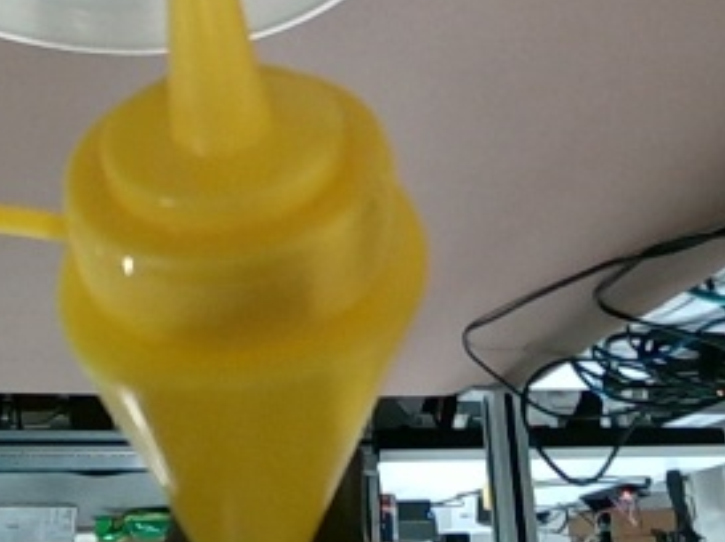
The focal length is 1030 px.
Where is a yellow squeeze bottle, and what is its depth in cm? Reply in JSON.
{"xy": [242, 272], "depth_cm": 11.1}
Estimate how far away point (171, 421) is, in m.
0.116
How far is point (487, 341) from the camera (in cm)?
94.8
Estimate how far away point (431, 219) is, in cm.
65.9
